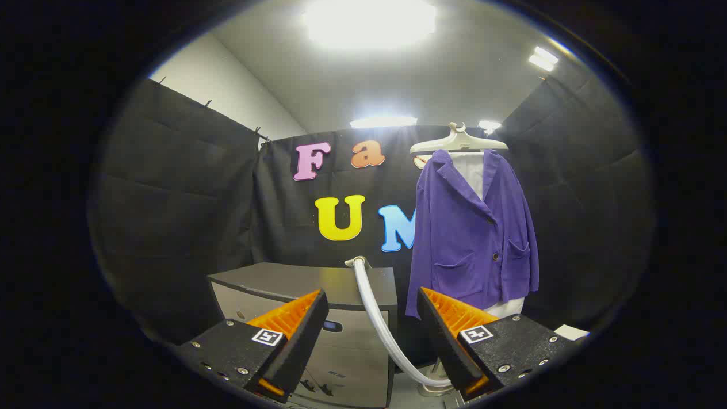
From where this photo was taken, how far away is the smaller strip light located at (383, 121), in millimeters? 3097 mm
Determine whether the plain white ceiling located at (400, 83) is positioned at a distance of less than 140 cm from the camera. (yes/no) no
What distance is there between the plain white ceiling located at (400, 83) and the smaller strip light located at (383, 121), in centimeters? 106.9 cm
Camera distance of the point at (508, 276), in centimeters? 39.4 cm
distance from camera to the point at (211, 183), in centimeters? 81.8 cm
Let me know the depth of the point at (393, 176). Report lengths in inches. 44.3 in
